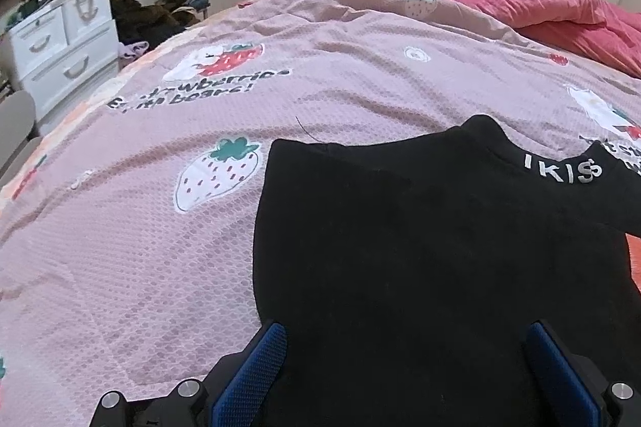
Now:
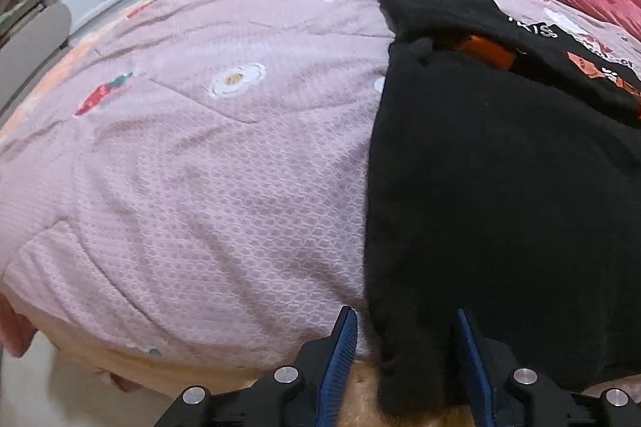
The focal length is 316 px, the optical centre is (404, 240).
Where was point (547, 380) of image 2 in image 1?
on the gripper
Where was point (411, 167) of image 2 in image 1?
out of view
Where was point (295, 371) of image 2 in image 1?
on the gripper
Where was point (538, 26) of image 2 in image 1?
[573, 162]
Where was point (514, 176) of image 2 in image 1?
out of view
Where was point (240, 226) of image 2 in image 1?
out of view
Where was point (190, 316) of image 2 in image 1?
out of view
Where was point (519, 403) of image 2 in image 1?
on the gripper
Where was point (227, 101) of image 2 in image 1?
out of view
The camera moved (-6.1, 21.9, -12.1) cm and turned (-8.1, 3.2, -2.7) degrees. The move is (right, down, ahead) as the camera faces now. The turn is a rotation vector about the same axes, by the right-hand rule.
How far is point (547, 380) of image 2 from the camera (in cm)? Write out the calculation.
Match in image 1: it moves with the camera, so can't triangulate
Depth: about 7.3 cm
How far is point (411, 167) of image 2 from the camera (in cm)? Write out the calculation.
Match in image 1: out of view, so can't triangulate
Depth: about 12.9 cm
